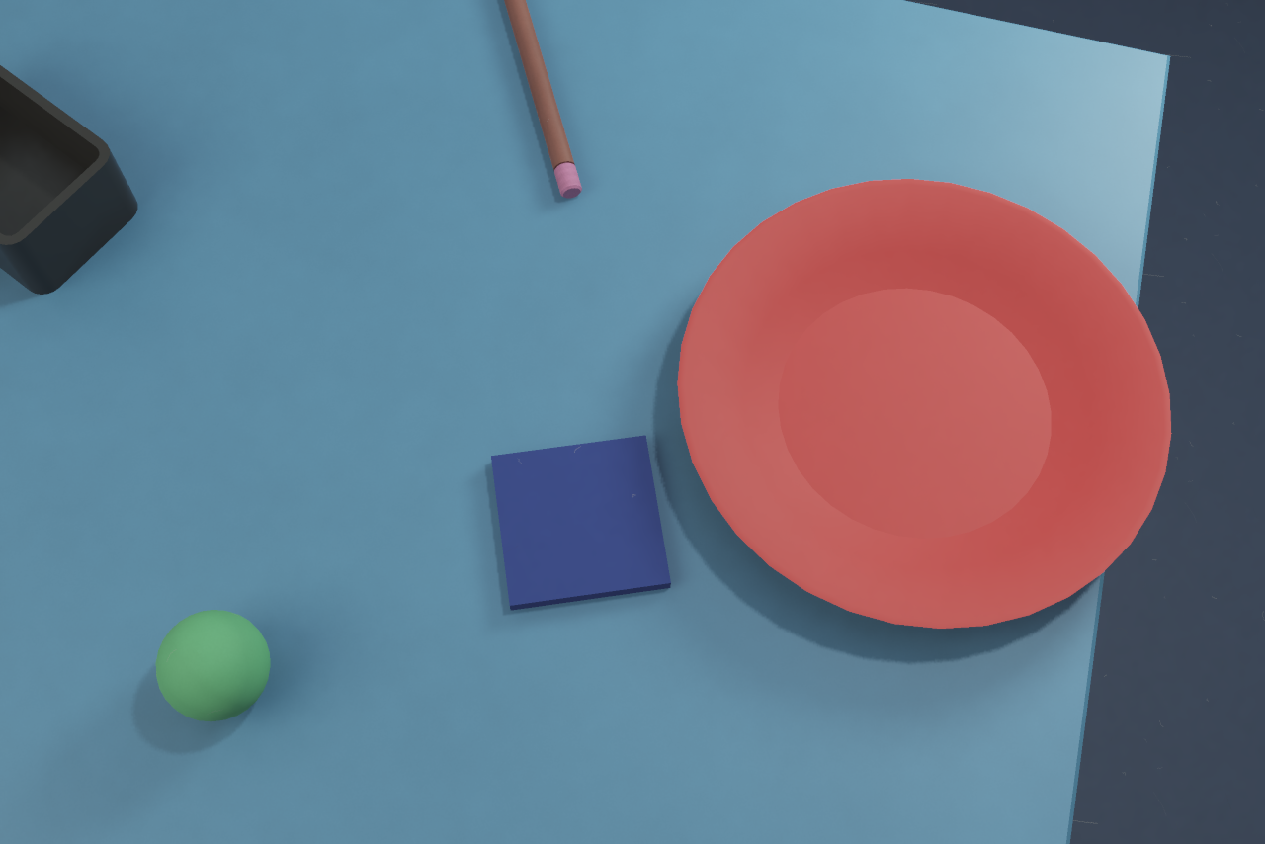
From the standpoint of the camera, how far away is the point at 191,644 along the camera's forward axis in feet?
1.857

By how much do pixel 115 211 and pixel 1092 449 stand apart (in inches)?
17.33

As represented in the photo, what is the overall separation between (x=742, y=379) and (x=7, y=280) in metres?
0.330

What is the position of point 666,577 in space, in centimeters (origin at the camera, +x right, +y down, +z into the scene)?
(1.4, 6.4, 61.7)

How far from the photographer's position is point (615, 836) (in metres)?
0.582

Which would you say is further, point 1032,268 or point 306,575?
point 1032,268

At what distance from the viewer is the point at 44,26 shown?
2.393ft

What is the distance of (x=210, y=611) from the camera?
0.582m

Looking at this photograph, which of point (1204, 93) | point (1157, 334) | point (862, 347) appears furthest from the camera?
point (1204, 93)

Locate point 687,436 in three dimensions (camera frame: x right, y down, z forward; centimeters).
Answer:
(2.3, 0.6, 62.3)

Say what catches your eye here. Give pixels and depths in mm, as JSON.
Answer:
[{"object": "ball", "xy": [212, 665], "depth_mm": 564}]

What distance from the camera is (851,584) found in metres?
0.605

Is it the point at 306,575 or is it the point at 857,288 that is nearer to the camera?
the point at 306,575

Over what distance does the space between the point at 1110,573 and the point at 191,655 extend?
1018 millimetres

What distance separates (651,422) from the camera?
65.2 cm

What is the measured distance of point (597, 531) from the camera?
2.050 ft

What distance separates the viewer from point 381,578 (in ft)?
2.040

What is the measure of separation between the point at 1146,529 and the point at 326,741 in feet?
3.293
